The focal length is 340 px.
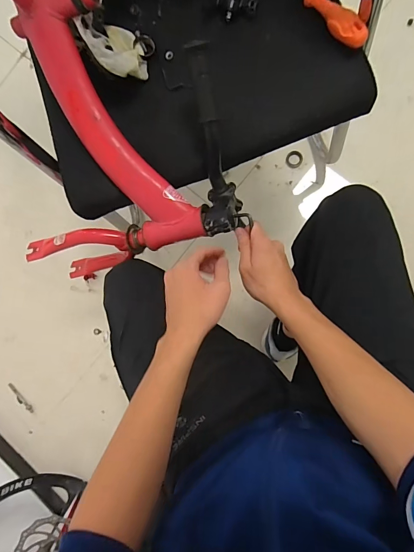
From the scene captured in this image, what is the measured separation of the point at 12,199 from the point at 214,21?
79.5 cm

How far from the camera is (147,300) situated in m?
0.53

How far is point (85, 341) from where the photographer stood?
3.356 ft

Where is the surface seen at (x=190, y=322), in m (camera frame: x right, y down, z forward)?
(-0.019, 0.053, 0.394)

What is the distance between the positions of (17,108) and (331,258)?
1140 mm

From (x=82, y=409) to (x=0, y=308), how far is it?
40.0 cm

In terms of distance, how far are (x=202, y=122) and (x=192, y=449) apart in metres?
0.42

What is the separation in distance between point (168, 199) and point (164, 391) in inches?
10.86

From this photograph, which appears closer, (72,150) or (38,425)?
(72,150)

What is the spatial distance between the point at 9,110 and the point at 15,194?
31.3 cm

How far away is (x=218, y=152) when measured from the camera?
0.48 meters

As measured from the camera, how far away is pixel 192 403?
46.7cm

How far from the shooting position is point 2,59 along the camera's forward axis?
1187 millimetres

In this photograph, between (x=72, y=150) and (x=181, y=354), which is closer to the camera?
(x=181, y=354)

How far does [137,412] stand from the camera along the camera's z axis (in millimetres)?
359

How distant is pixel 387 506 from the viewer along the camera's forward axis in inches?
12.33

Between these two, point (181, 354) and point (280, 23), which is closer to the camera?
point (181, 354)

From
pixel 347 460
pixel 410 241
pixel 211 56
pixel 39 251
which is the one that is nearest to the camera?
pixel 347 460

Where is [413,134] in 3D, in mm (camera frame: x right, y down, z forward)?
(530, -365, 885)

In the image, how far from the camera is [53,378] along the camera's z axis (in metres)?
1.03

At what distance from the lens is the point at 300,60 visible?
494 mm

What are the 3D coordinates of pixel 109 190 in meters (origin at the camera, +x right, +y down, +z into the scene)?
(-0.150, -0.131, 0.532)

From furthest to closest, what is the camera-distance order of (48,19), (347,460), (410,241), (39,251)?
(410,241) → (39,251) → (48,19) → (347,460)
